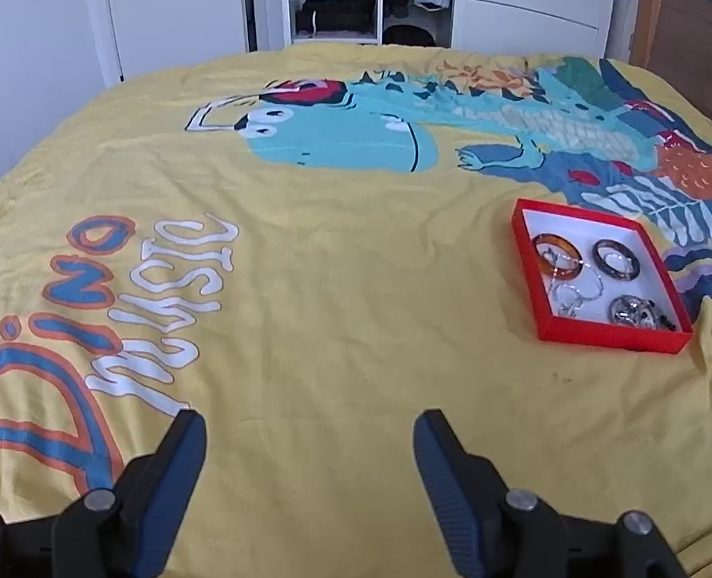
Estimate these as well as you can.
Give me the depth of point x=623, y=45.
[1] 53.0 inches [2] 34.6 inches [3] 22.7 inches [4] 81.0 inches

1

What's the distance from my viewpoint to point x=142, y=418?
[1] 7.9 inches [2] 17.9 inches [3] 11.9 inches

3

Compute the depth of point x=53, y=43 in camera coordinates.
[1] 33.0 inches [2] 161.5 inches [3] 56.0 inches [4] 95.1 inches

3

How much farther away does point x=54, y=487 sit than point x=184, y=469?
[1] 2.9 inches [2] 8.9 inches [3] 4.2 inches [4] 6.1 inches

4

For this image, determine the depth of point x=220, y=387.
[1] 5.8 inches [2] 8.8 inches [3] 13.4 inches [4] 20.3 inches

3

dist point x=623, y=45 to point x=184, y=469?
[1] 44.1 inches [2] 81.7 inches

2

